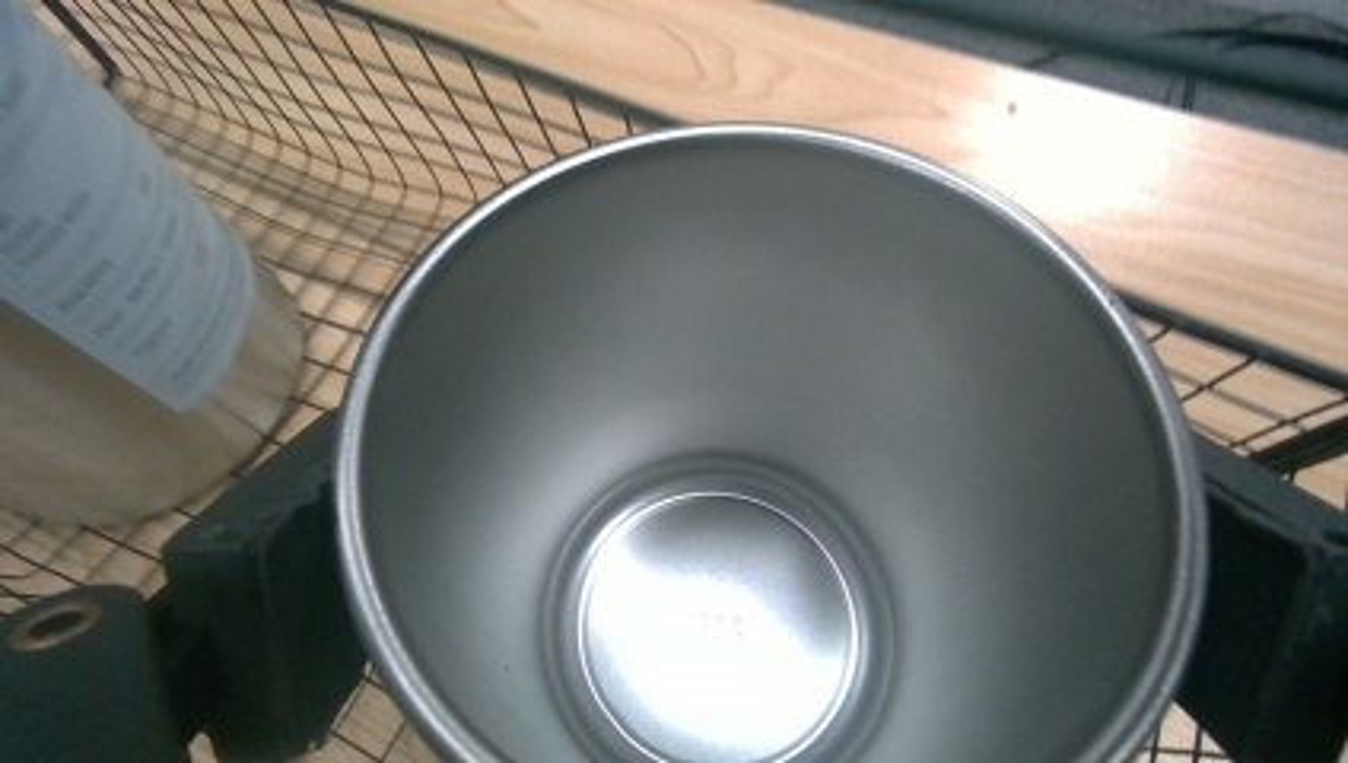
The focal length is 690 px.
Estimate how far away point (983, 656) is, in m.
0.08
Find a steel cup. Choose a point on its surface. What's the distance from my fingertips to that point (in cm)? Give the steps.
Where the fingertips would meet: pixel (727, 421), depth ≈ 11.2 cm
Steel cup: pixel (764, 462), depth ≈ 11.3 cm
Ahead = object depth - fingertip depth = 11.3 - 11.2 = 0.1 cm
Right of the fingertips ≈ 0.6 cm
Down from the fingertips ≈ 0.7 cm
Straight-line distance = √(ahead² + right² + down²) = √(0.1² + 0.6² + 0.7²) = 0.9 cm
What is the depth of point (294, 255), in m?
0.22
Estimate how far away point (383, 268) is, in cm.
21.4
